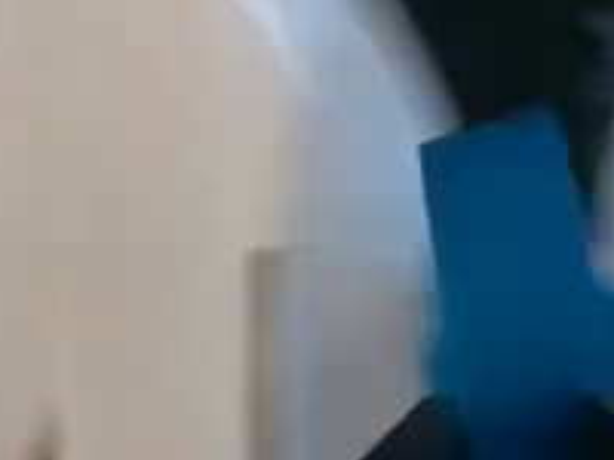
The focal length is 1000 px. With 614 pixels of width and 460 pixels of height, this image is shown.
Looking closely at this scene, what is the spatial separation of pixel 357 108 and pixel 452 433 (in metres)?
0.19

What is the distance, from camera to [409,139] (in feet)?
0.88

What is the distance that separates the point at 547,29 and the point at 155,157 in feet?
0.59

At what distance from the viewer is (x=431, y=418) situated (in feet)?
0.31

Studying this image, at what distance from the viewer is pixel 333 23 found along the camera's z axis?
284 millimetres

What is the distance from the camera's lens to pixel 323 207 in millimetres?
266

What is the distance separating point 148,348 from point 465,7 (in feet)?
0.54

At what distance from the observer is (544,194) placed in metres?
0.11

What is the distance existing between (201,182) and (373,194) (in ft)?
0.15

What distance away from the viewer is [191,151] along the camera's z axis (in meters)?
0.28

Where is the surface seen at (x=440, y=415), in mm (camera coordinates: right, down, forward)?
(13, 18, 96)

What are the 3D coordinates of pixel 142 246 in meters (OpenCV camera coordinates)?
(-0.042, 0.005, 0.269)

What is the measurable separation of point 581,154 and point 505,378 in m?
0.04

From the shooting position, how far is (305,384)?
25.1 centimetres

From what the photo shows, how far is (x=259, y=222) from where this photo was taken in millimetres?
267

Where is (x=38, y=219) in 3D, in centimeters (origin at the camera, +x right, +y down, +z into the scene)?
(-7.0, -0.3, 27.5)

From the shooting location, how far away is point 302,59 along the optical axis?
28.2 cm

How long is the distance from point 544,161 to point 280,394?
150mm
